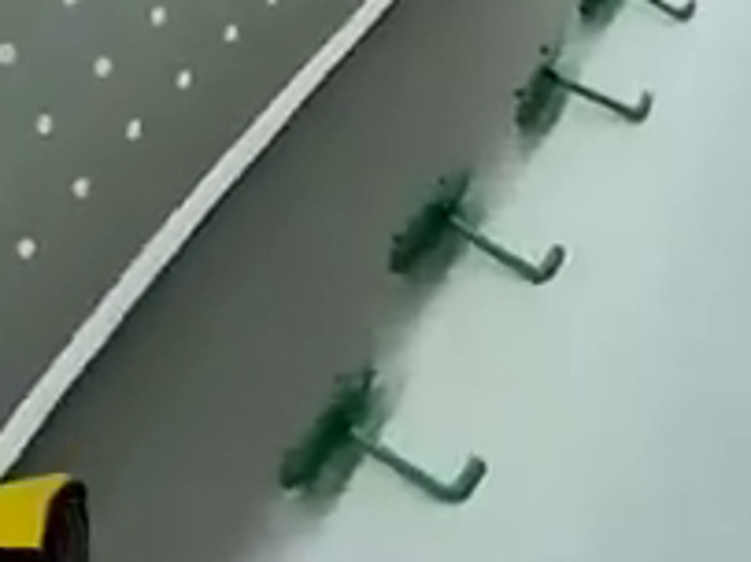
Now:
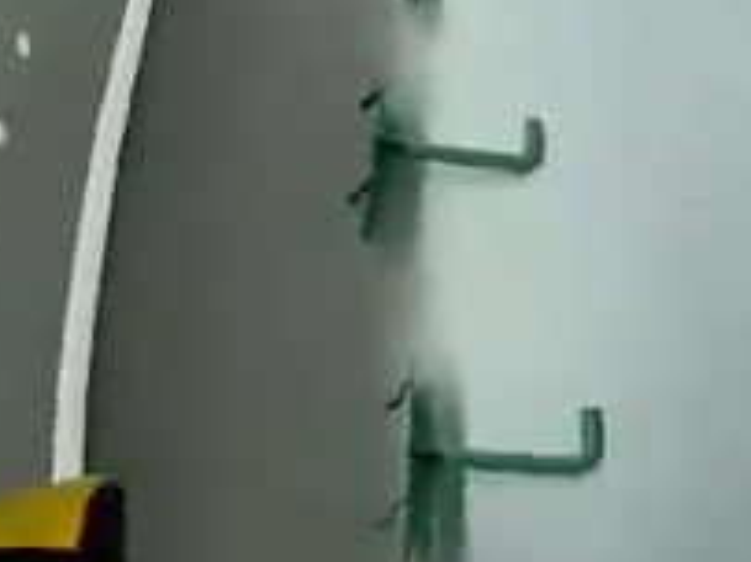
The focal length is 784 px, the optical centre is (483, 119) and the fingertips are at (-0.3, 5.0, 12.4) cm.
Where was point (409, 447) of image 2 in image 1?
[331, 413]
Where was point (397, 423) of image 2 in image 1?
[332, 391]
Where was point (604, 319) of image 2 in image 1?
[544, 404]
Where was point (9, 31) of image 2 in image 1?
[178, 65]
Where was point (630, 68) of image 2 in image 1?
[661, 241]
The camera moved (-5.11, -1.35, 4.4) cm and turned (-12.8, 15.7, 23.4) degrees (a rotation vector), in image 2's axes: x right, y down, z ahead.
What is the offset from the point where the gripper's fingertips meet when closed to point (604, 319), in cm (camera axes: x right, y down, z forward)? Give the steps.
Match in image 1: (544, 404)
Lens distortion: small
Without the rotation = (544, 404) rotated by (12.8, -15.7, -23.4) degrees = (404, 219)
Parallax in x = 404 − 604 = -200 px
Pixels from centre = 404 − 483 = -79 px
Depth = (focal length × move right − pixels from centre × move ahead) / parallax = (784 × (-5.11) − (-79) × 4.4) / (-200) = (-4006.24 − (-347.6)) / (-200) = -3658.64 / (-200) = 18.3 cm
Right of the camera ≈ 2.9 cm
Down from the camera ≈ 4.8 cm
Offset = (right, down, depth) − fingertips = (2.9, 4.8, 18.3) − (-0.3, 5.0, 12.4) = (3.2, -0.2, 5.9) cm
If I closed now, would that point be between the fingertips? no
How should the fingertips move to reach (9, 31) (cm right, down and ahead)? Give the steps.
Match in image 1: (178, 65)
Lens distortion: too large to triangulate
Depth by eye ≈ 17.0 cm
Right of the camera ≈ -11.9 cm
Down from the camera ≈ -2.2 cm
Offset = (right, down, depth) − fingertips = (-11.9, -2.2, 17.0) − (-0.3, 5.0, 12.4) = (-11.6, -7.2, 4.6) cm
If I closed now, would that point be between the fingertips? no
